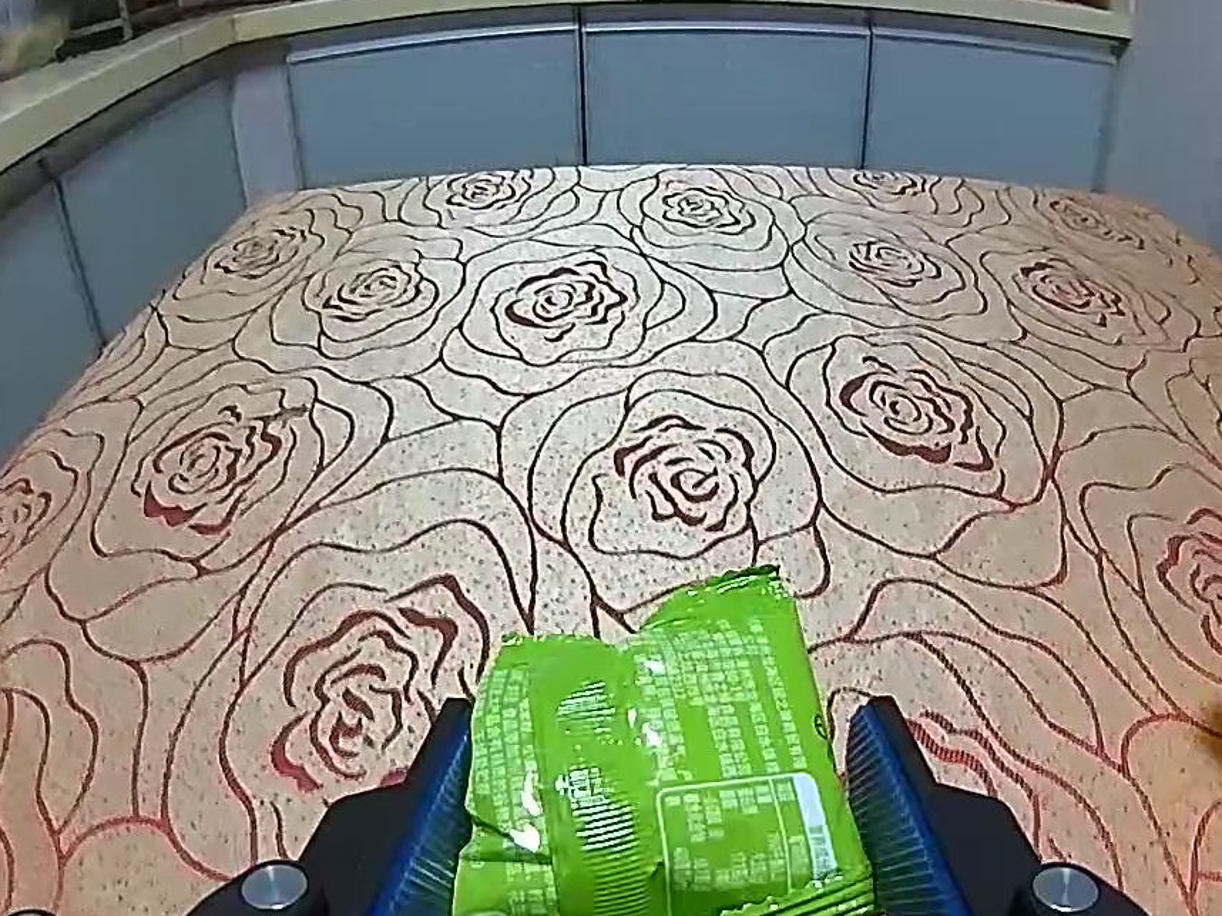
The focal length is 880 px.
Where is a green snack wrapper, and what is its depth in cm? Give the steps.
Location: (658, 797)
Edges: (471, 814), (828, 739)
Apparent span = sqrt((828 - 471)**2 + (814 - 739)**2) = 365 px
True span ~ 4.5 cm
Depth = focal length * true span / apparent span = 880 * 4.5 / 365 = 10.8 cm
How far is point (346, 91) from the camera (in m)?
0.936
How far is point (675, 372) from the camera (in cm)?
34.0
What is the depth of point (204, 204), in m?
0.859
